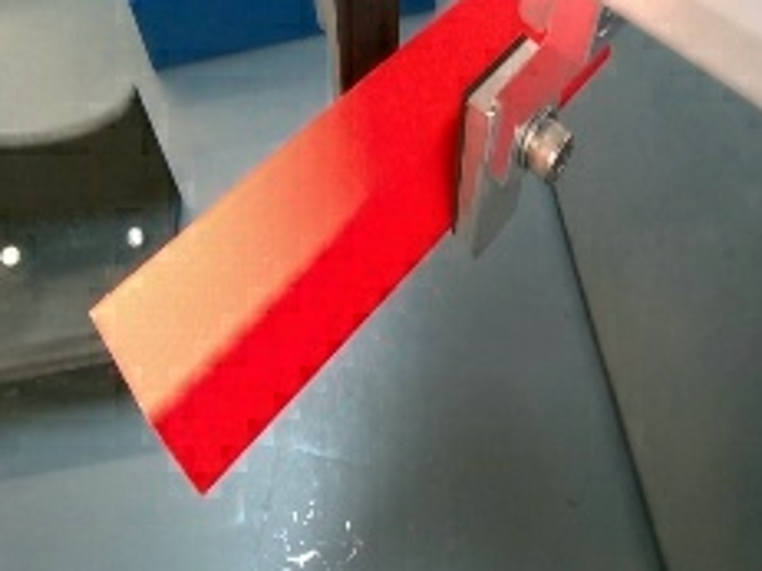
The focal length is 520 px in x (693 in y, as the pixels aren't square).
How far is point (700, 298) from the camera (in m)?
0.255
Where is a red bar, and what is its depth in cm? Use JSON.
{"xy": [222, 328], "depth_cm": 10.1}
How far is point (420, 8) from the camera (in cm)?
42.2
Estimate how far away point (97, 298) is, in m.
0.307
